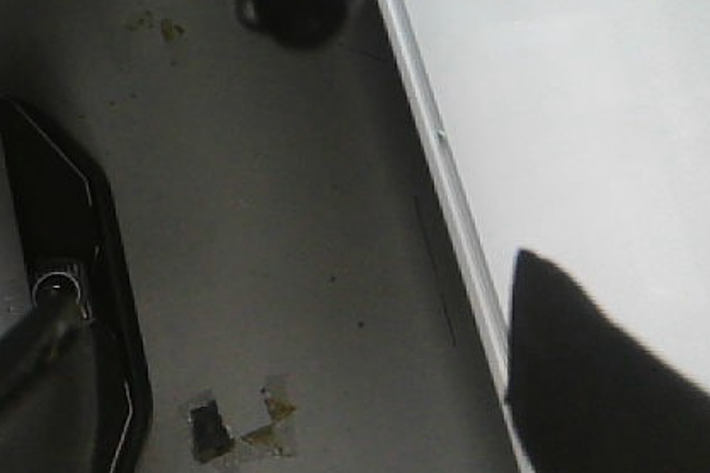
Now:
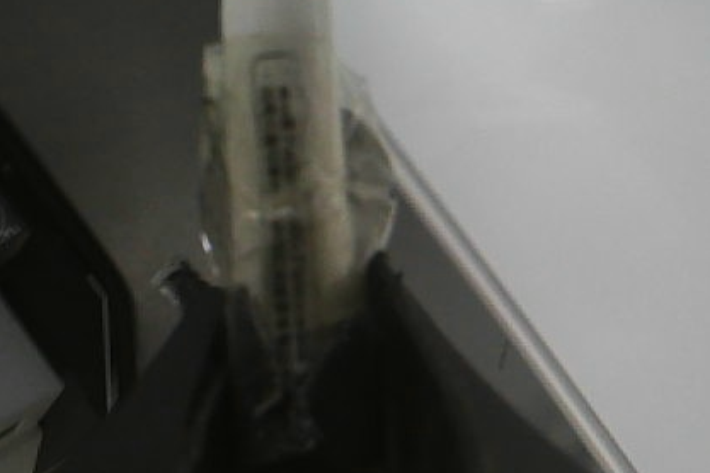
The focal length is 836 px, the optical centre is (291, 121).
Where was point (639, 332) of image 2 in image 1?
out of view
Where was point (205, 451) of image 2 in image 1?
on the gripper
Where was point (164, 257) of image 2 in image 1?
[194, 393]
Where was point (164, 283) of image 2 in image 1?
[185, 419]
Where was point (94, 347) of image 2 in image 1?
[100, 457]
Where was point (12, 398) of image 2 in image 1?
out of view
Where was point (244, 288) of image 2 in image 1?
moved
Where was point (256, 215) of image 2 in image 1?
moved
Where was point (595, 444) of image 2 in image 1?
out of view
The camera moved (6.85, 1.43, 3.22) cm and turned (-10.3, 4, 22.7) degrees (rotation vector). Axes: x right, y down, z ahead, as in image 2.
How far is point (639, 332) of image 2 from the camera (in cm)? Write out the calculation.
Match in image 1: out of view, so can't triangulate
Depth by eye: about 36.2 cm
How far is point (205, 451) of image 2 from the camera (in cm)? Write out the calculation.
Match in image 1: it moves with the camera, so can't triangulate
Depth by eye: about 7.8 cm
